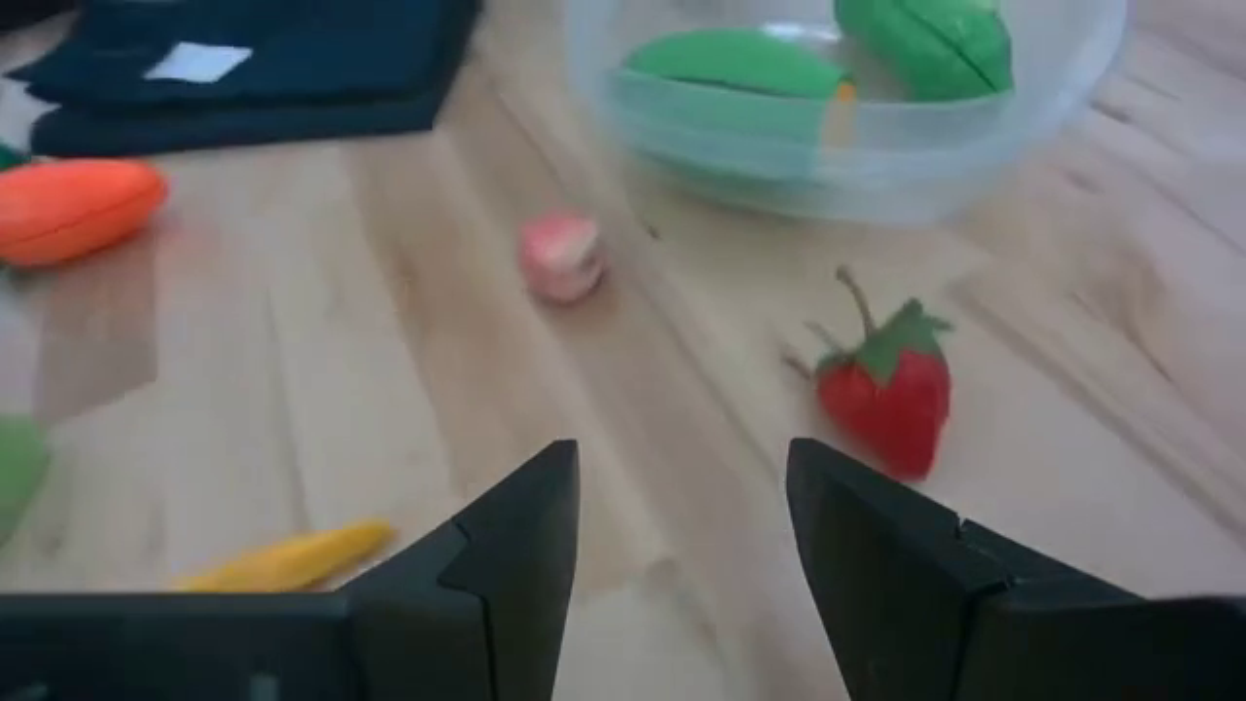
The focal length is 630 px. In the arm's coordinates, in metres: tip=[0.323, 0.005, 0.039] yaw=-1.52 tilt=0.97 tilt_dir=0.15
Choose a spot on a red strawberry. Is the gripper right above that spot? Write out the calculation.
Red strawberry: pixel (884, 382)
Going straight down, the gripper lands at: (702, 564)
Error right in the picture ≈ 0.047 m
Error up in the picture ≈ 0.032 m
Picture right, in the arm's axes = (cos(yaw), sin(yaw)) = (cos(-1.52), sin(-1.52)) = (0.051, -0.999)
Picture up, in the arm's axes = (-sin(yaw), cos(yaw)) = (0.999, 0.051)
Move = error right × picture right + error up × picture up = 0.047 × (0.051, -0.999) + 0.032 × (0.999, 0.051) = (0.034, -0.045) m
Target = tip + move = (0.323, 0.005) + (0.034, -0.045) = (0.357, -0.040) m
Length of the move = √(0.034² + (-0.045)²) = 0.056 m
Lined up (within 0.02 m)? 0.056 ≥ 0.02, so no
